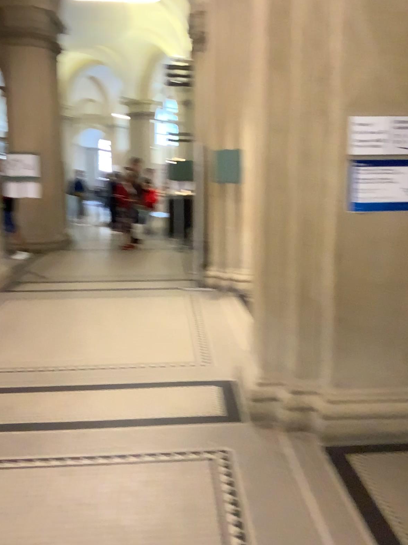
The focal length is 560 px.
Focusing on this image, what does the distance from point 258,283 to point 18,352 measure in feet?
7.52

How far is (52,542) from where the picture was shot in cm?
234

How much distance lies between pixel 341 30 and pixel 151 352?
290 centimetres

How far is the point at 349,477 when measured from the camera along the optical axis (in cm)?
281

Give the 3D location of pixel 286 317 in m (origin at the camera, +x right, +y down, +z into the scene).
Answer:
(0.50, 0.27, 3.36)

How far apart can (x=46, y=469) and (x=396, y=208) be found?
232 centimetres

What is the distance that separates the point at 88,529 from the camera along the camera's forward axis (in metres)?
2.43

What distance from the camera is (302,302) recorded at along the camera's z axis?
3.29m

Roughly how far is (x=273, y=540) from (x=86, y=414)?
163 centimetres

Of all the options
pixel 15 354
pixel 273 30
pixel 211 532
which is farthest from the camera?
pixel 15 354

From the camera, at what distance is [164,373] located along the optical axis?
4.34 meters

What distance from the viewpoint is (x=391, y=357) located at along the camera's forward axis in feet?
10.5

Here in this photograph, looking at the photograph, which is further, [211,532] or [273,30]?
[273,30]

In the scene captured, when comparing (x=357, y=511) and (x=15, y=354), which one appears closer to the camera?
(x=357, y=511)

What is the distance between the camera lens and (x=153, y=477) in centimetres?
284

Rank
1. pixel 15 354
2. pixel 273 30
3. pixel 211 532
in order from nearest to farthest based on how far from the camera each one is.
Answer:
pixel 211 532 → pixel 273 30 → pixel 15 354

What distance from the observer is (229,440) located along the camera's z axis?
3213mm

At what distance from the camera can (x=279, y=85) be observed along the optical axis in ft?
10.4

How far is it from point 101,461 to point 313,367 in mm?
1304

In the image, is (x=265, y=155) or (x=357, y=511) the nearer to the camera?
(x=357, y=511)

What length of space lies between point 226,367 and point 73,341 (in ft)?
4.63

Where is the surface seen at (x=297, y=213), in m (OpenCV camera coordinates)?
(0.55, -0.34, 3.22)

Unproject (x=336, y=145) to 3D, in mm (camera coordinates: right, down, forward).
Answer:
(725, -693, 3002)
